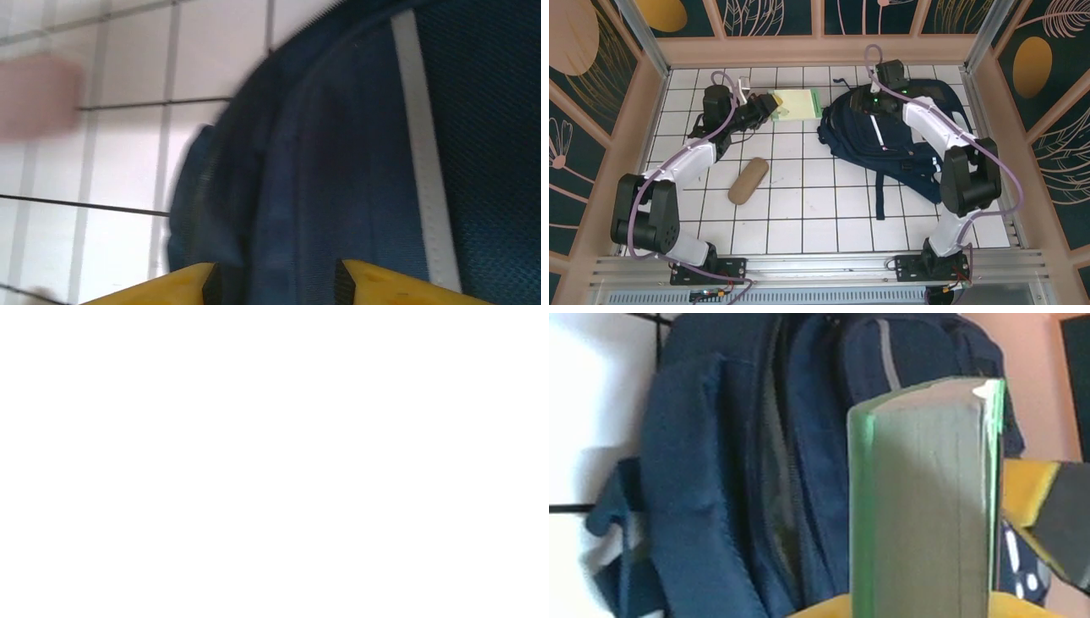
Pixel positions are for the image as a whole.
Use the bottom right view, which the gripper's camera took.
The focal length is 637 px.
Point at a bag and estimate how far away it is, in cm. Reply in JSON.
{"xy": [742, 458], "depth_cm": 28.7}
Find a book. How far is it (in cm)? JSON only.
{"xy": [920, 521], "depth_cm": 5.8}
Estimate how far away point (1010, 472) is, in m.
0.30
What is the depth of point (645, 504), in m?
0.28
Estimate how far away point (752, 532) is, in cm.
28.2
